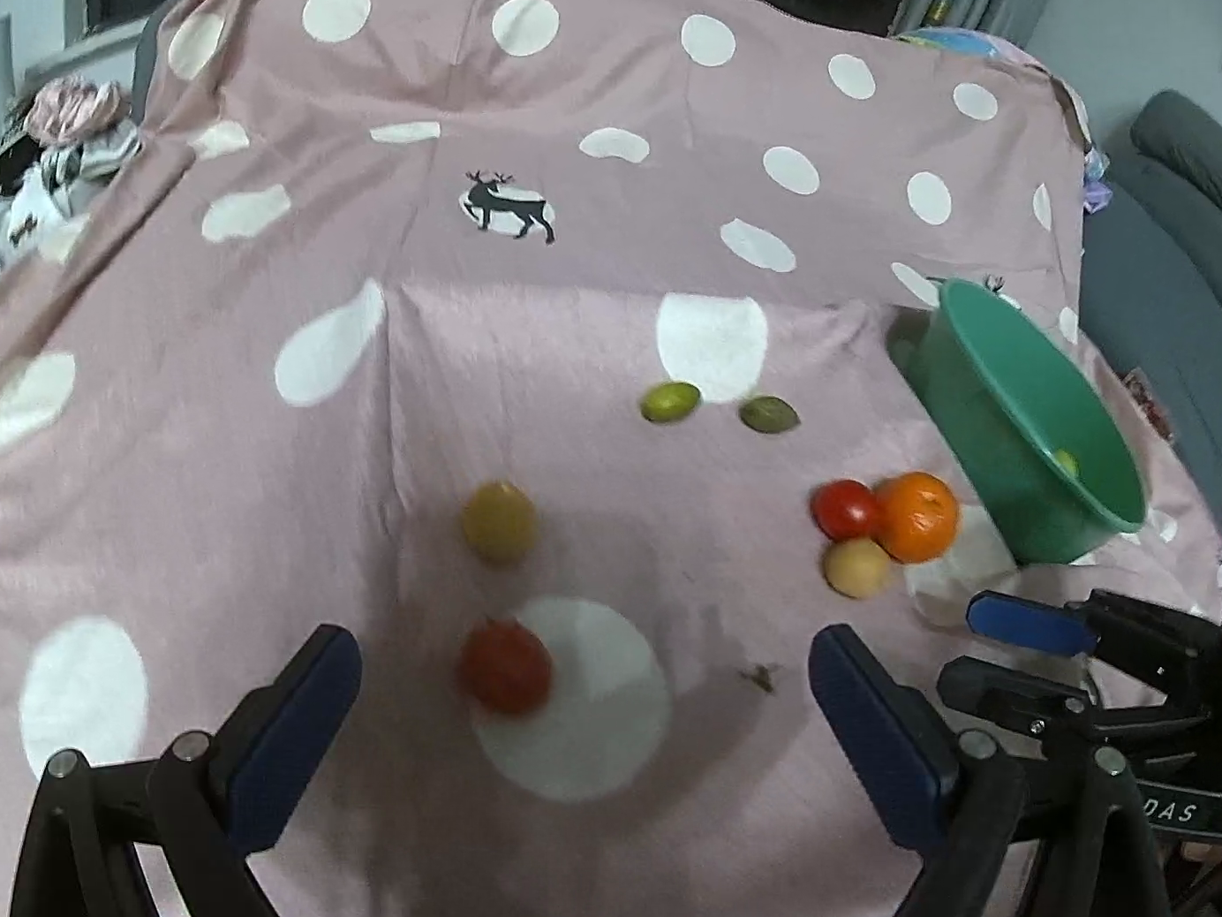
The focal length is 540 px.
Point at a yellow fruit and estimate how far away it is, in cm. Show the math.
Pixel: (499, 522)
Edge pixels: (471, 495), (528, 552)
Span in the image = sqrt((528 - 471)**2 + (552 - 495)**2) = 81 px
Real span ~ 2.8 cm
Depth = focal length * real span / span in the image = 540 * 2.8 / 81 = 18.7 cm
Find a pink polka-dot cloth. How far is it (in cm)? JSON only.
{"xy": [556, 111], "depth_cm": 45.7}
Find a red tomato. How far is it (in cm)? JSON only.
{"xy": [505, 665], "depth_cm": 14.9}
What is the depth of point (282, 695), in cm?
7.7
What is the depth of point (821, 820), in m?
0.15
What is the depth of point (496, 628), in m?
0.16
